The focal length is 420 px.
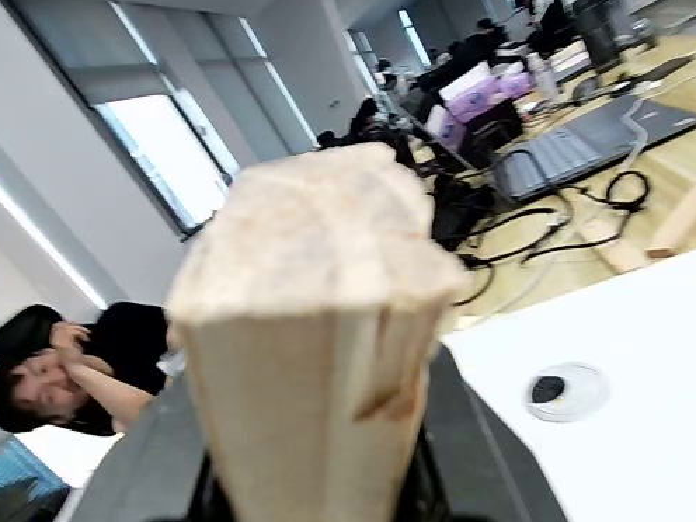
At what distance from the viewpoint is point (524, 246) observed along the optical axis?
55.9 cm

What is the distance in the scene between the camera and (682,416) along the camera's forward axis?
250mm

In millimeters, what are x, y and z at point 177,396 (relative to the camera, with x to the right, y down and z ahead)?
(-28, 22, 67)

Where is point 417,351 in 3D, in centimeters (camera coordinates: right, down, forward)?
(0.9, 1.1, 5.3)

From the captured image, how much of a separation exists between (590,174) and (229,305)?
700 millimetres

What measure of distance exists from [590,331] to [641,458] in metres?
0.123

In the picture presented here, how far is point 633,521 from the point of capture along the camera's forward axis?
0.214m

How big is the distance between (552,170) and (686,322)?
45.0cm

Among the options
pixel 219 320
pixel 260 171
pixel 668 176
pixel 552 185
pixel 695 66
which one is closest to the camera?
pixel 219 320

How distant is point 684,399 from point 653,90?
0.791 m

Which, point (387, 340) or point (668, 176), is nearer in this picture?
point (387, 340)

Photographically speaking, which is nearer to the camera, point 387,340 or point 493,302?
point 387,340

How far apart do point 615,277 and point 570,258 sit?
0.229 feet

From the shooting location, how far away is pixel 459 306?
20.17 inches

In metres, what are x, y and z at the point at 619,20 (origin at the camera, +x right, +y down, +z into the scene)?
(0.695, -0.615, 1.204)

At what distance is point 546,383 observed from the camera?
0.322 m

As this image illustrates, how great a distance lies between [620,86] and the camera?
3.200 ft

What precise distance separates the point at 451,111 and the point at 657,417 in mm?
949

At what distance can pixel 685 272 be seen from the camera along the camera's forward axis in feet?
1.156

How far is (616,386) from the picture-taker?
0.952ft

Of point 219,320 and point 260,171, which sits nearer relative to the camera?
point 219,320

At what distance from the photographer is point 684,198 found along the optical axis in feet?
1.526

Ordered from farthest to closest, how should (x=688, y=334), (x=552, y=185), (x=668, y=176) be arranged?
(x=552, y=185) → (x=668, y=176) → (x=688, y=334)
